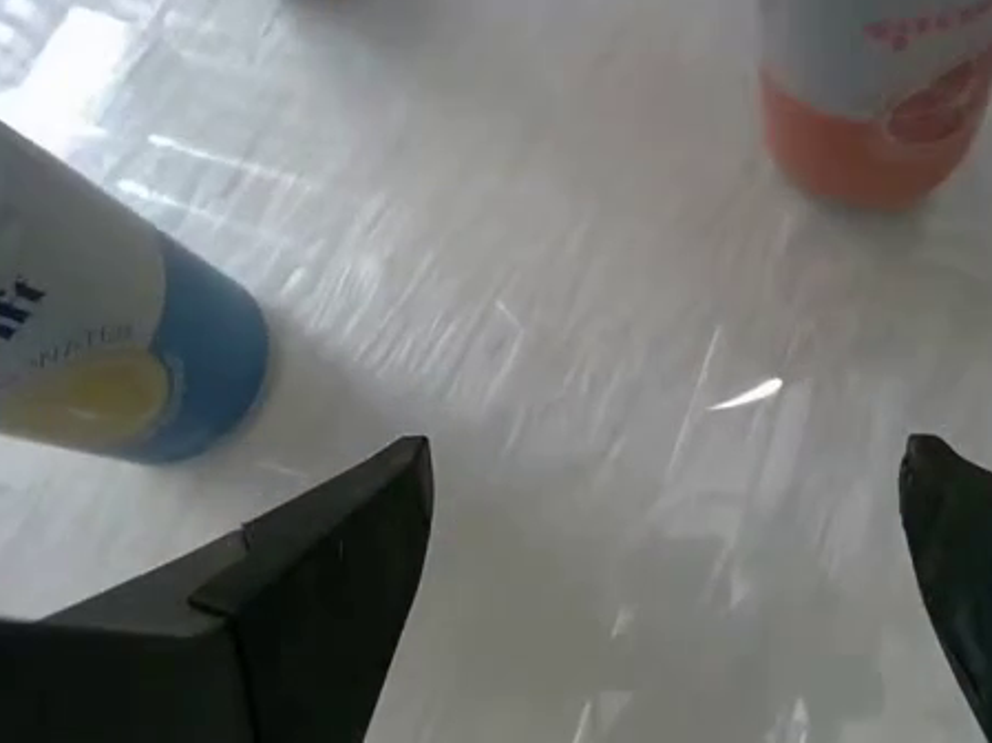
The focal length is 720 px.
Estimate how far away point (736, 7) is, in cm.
26.7
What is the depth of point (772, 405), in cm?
22.2
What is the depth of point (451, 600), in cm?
21.5
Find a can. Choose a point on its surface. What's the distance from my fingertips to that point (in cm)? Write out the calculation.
Where the fingertips would meet: pixel (670, 477), depth ≈ 11.0 cm
Can: pixel (80, 343), depth ≈ 16.0 cm
Forward = object depth − fingertip depth = 16.0 − 11.0 = 5.0 cm
Right of the fingertips ≈ -12.8 cm
Down from the fingertips ≈ -2.1 cm
Total distance = √(forward² + right² + down²) = √(5.0² + (-12.8)² + (-2.1)²) = 13.9 cm
